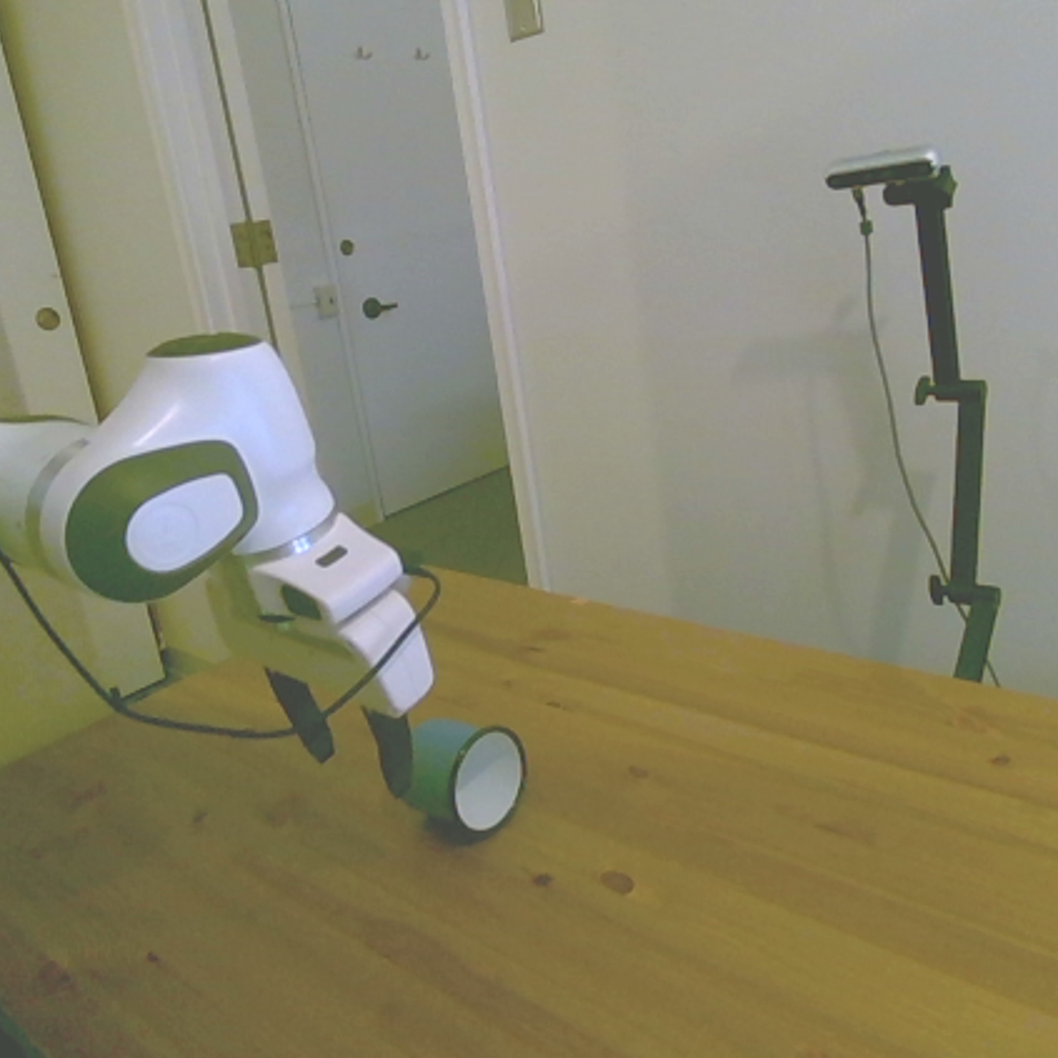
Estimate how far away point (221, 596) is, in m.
0.72
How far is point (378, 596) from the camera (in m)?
0.63
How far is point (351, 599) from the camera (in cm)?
61.4
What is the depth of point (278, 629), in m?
0.70
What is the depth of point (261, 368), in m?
0.60
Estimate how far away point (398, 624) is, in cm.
63.7
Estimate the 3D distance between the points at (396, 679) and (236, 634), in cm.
17.2
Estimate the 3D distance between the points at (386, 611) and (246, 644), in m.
0.16
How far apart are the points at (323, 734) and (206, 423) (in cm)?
30.3
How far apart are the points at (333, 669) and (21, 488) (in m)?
0.22
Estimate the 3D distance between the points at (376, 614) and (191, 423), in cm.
16.3
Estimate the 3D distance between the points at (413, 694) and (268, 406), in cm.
20.6
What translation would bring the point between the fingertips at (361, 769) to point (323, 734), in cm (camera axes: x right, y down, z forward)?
-3.3, -2.1, 1.9
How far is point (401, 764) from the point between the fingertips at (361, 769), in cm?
5.6
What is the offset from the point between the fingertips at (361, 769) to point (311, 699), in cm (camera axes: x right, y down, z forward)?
-3.9, -5.2, 0.6
